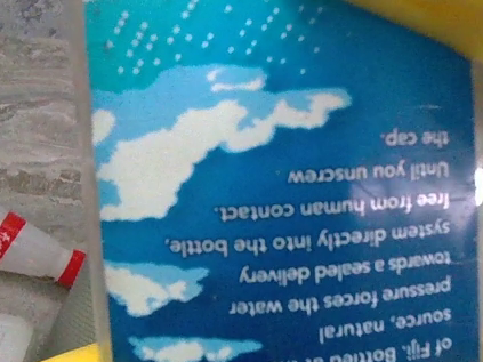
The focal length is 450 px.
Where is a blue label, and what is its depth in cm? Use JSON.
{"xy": [286, 136], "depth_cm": 4.7}
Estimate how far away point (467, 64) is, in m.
0.050
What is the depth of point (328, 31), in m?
0.046
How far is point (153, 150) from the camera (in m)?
0.048
